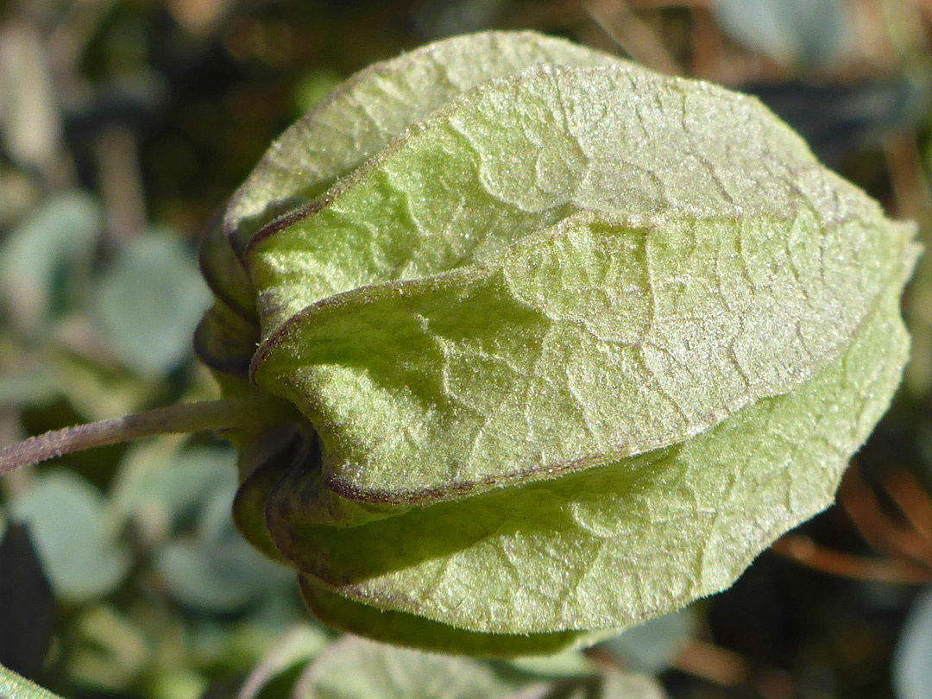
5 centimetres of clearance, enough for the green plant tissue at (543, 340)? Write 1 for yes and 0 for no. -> 1
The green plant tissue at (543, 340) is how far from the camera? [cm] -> 6.0
